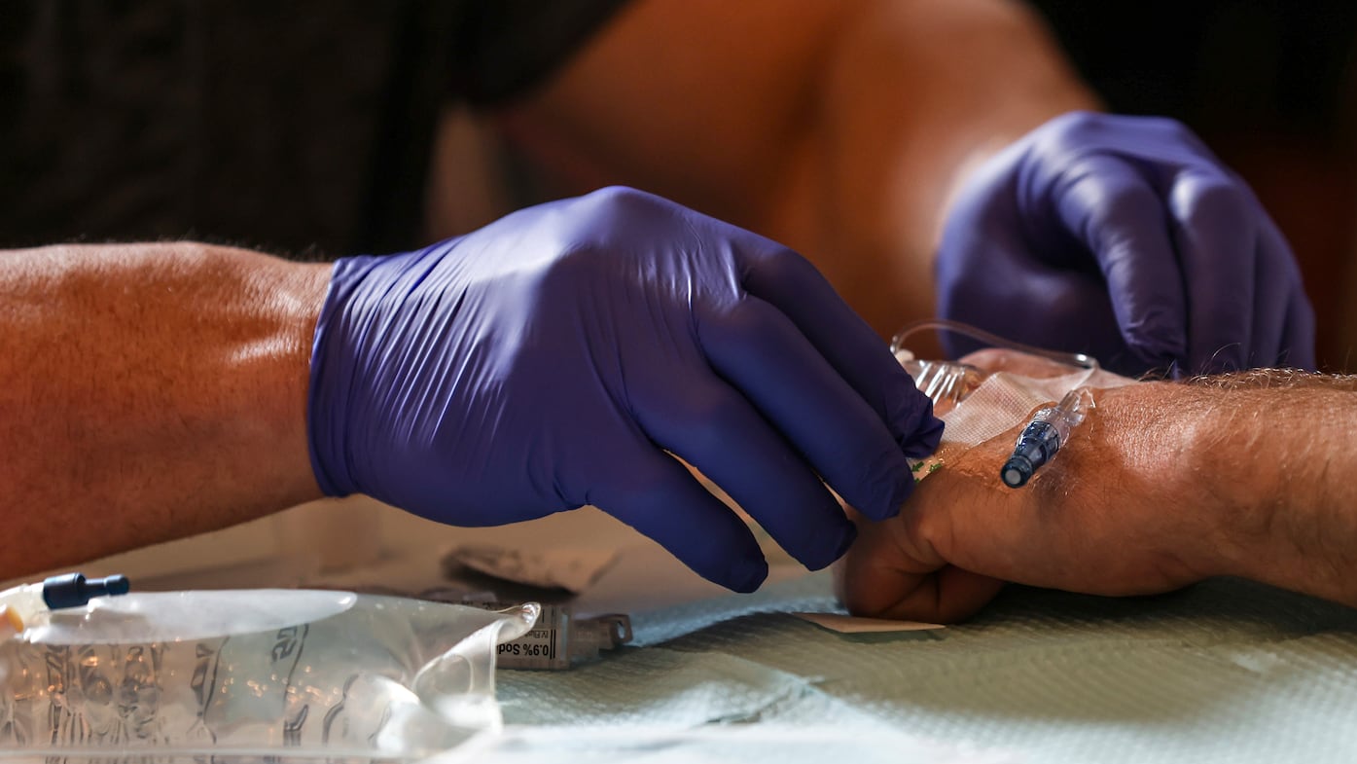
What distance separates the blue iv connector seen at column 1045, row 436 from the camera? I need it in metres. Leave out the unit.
0.512

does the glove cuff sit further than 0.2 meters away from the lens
Yes

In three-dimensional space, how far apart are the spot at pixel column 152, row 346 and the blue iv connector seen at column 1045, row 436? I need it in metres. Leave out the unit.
0.281

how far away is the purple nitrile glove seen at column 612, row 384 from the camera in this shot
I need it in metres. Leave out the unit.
0.511

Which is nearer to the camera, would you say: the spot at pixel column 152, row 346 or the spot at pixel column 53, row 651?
spot at pixel column 53, row 651

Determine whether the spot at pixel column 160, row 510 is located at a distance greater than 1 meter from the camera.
No

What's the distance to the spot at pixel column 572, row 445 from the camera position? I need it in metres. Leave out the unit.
0.513

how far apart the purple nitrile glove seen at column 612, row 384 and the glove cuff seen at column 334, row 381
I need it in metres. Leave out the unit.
0.097

